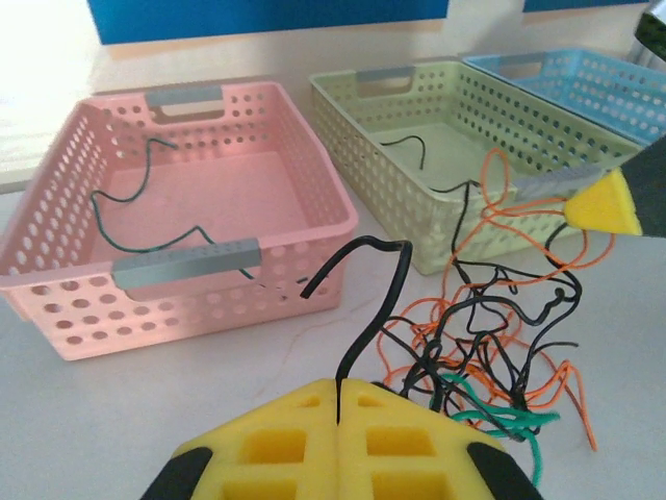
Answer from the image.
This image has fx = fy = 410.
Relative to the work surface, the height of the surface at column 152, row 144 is 3 centimetres.
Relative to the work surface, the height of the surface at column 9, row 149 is 3 centimetres.
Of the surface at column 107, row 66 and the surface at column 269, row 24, the surface at column 269, row 24 is higher.
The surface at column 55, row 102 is 7 centimetres above the work surface.
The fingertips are 14 centimetres off the work surface.
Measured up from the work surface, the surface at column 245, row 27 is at 13 centimetres.
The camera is 23 centimetres above the work surface.
